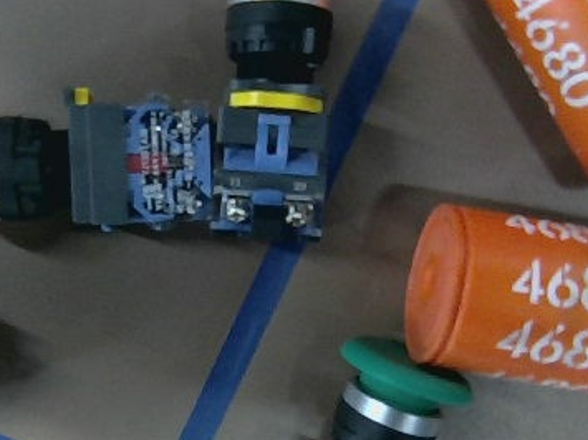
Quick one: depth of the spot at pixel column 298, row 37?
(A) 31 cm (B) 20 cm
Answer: (B)
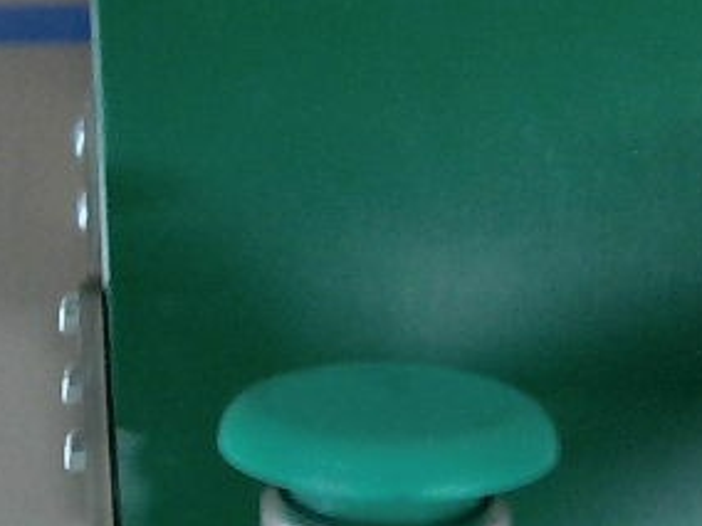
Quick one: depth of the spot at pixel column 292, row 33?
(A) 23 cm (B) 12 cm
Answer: (A)
